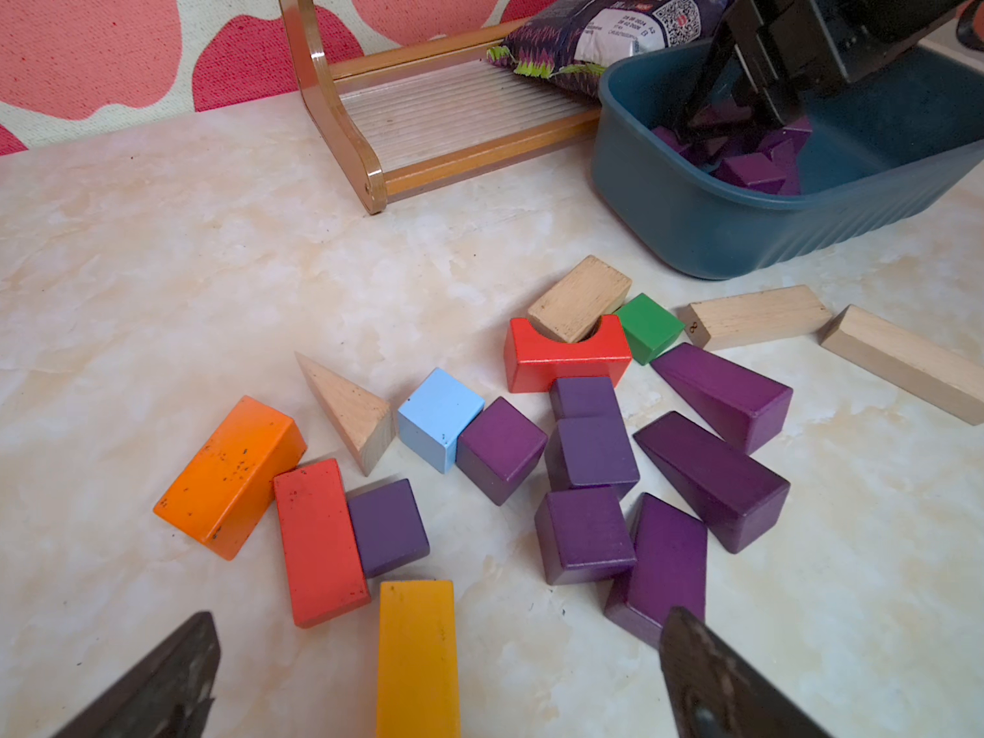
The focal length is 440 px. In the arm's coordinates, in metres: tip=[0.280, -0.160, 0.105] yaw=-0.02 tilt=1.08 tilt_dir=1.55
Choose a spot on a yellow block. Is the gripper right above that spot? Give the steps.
Yellow block: at (419, 675)
Spot straight below the gripper: (436, 660)
Error right in the picture ≈ -0.006 m
Error up in the picture ≈ -0.004 m
Picture right, in the arm's axes = (cos(yaw), sin(yaw)) = (cos(-0.02), sin(-0.02)) = (1.000, -0.020)
Picture up, in the arm's axes = (-sin(yaw), cos(yaw)) = (0.020, 1.000)
Move = error right × picture right + error up × picture up = -0.006 × (1.000, -0.020) + (-0.004) × (0.020, 1.000) = (-0.006, -0.004) m
Target = tip + move = (0.280, -0.160) + (-0.006, -0.004) = (0.274, -0.164) m
Length of the move = √((-0.006)² + (-0.004)²) = 0.007 m
Lined up (within 0.02 m)? 0.007 < 0.02, so yes
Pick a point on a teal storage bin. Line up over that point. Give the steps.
Teal storage bin: at (763, 229)
Spot straight below the gripper: (436, 660)
Error right in the picture ≈ 0.182 m
Error up in the picture ≈ 0.187 m
Picture right, in the arm's axes = (cos(yaw), sin(yaw)) = (cos(-0.02), sin(-0.02)) = (1.000, -0.020)
Picture up, in the arm's axes = (-sin(yaw), cos(yaw)) = (0.020, 1.000)
Move = error right × picture right + error up × picture up = 0.182 × (1.000, -0.020) + 0.187 × (0.020, 1.000) = (0.186, 0.183) m
Target = tip + move = (0.280, -0.160) + (0.186, 0.183) = (0.466, 0.023) m
Length of the move = √(0.186² + 0.183²) = 0.261 m
Lined up to begin with (within 0.02 m)? 0.261 ≥ 0.02, so no
